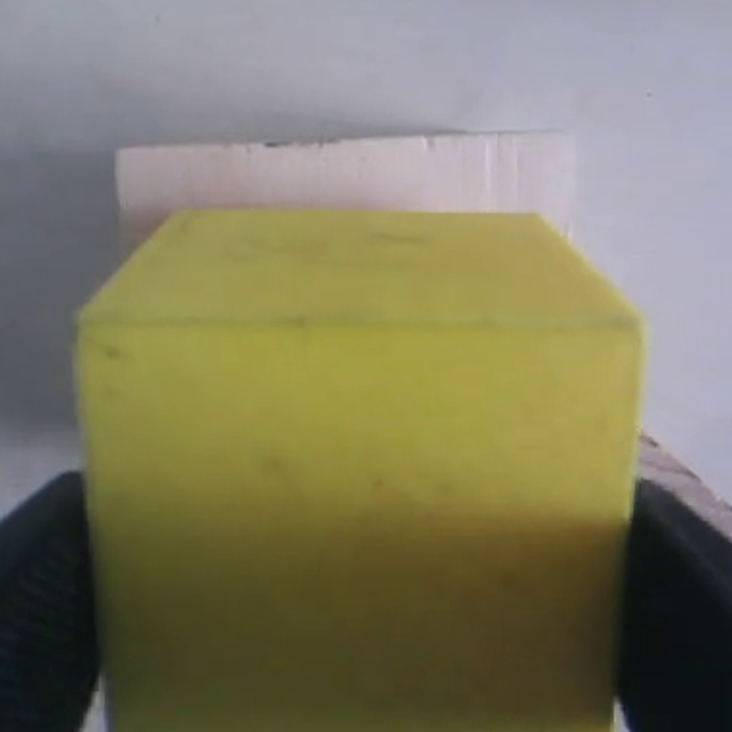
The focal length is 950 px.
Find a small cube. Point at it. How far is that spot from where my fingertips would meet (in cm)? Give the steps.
Where the fingertips would meet: pixel (371, 546), depth ≈ 12.0 cm
Small cube: pixel (359, 421), depth ≈ 9.5 cm
Forward = object depth - fingertip depth = 9.5 - 12.0 = -2.5 cm
Right of the fingertips ≈ -0.2 cm
Down from the fingertips ≈ -1.9 cm
Total distance = √(forward² + right² + down²) = √((-2.5)² + (-0.2)² + (-1.9)²) = 3.1 cm
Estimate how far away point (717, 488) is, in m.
0.269
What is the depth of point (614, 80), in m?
0.248
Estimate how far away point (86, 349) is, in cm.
9.3
